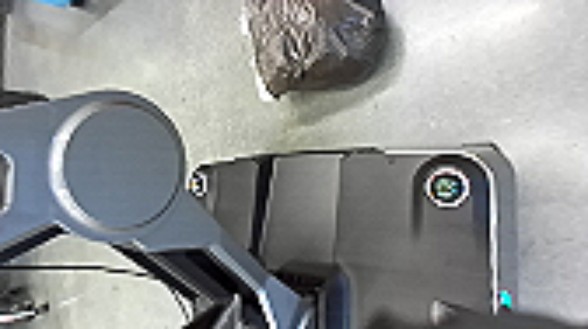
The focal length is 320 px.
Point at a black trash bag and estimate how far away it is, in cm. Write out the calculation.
Position in the image: (320, 36)
Edges: (257, 49), (379, 49)
Size in pixels = 379 − 257 = 122 px
True size ≈ 28.2 cm
Distance from the camera = focal length × true size / size in pixels = 320 × 28.2 / 122 = 74.0 cm
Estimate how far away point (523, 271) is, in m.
0.60
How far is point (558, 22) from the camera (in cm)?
59.8
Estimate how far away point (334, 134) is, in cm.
84.7
